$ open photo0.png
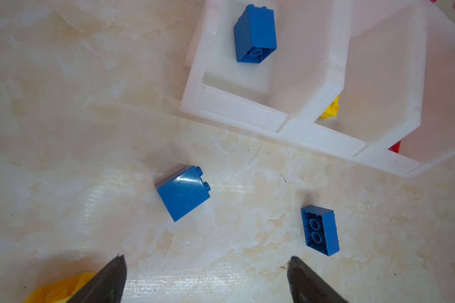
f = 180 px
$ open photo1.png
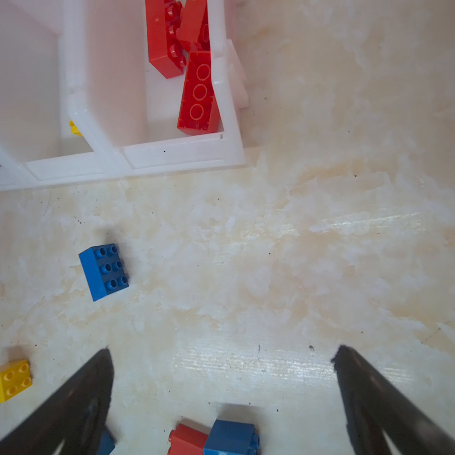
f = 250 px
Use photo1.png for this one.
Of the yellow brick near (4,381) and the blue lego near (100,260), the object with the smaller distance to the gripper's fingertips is the blue lego.
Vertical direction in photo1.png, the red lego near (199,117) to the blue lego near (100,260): down.
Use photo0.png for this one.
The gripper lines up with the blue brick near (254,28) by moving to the right.
